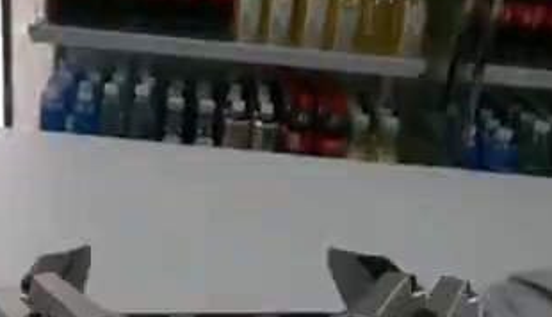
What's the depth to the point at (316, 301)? 39 cm
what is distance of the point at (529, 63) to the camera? 140 cm
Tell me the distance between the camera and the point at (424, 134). 139 cm
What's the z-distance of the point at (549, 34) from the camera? 141 cm
